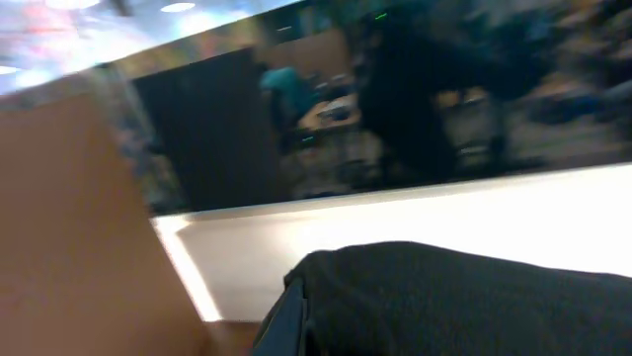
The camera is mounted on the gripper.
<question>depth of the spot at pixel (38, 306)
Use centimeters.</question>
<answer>59.6 cm, roughly.</answer>
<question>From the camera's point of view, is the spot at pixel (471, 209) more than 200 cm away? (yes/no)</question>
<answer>no</answer>
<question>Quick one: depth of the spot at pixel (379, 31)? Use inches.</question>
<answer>It's 25.5 in away.</answer>
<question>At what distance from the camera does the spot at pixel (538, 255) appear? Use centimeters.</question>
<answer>Around 70.0 cm.</answer>
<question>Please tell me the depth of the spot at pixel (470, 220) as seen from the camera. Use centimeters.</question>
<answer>The camera is 70.0 cm from the spot at pixel (470, 220).</answer>
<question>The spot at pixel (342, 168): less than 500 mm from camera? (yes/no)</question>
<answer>no</answer>
